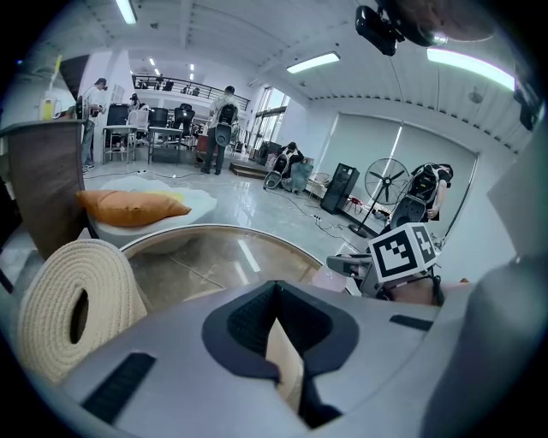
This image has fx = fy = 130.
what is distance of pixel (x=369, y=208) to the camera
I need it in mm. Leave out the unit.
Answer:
2438
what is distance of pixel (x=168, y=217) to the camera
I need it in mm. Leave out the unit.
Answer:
511
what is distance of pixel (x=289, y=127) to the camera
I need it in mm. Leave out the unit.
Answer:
4000
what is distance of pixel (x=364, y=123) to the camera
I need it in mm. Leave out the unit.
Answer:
2288
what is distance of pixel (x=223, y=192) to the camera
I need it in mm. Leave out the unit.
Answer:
1817
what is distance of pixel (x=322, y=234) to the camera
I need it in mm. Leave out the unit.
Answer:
1588
